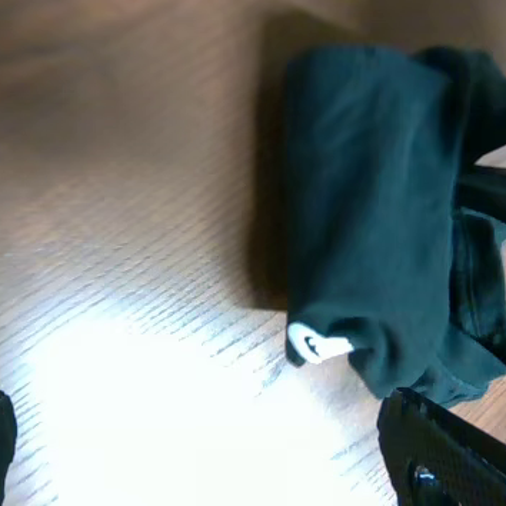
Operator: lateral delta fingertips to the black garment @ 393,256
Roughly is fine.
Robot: Right 3 inches
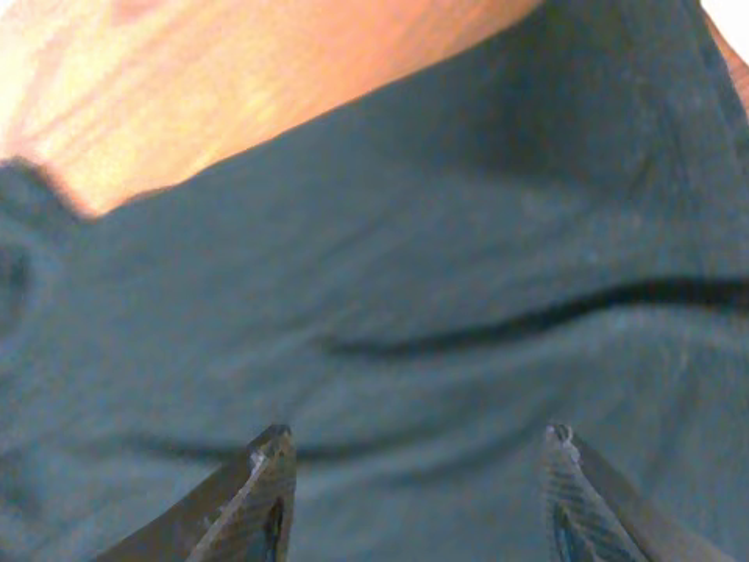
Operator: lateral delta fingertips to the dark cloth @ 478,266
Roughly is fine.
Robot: Right 1 inch
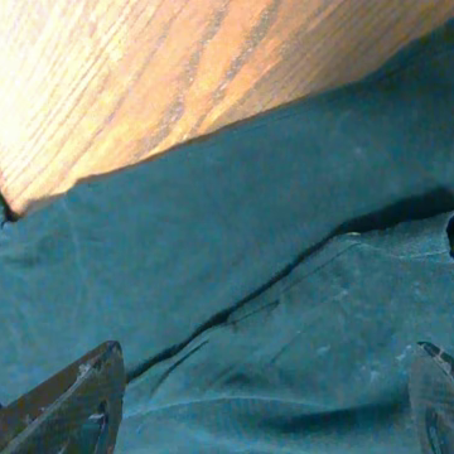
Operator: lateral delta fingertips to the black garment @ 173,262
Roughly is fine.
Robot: Left 2 inches
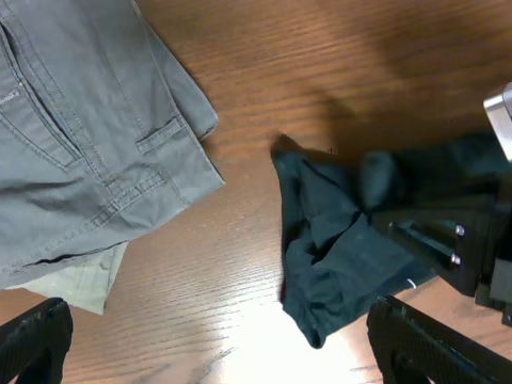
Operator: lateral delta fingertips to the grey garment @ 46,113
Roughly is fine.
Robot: Left 5 inches
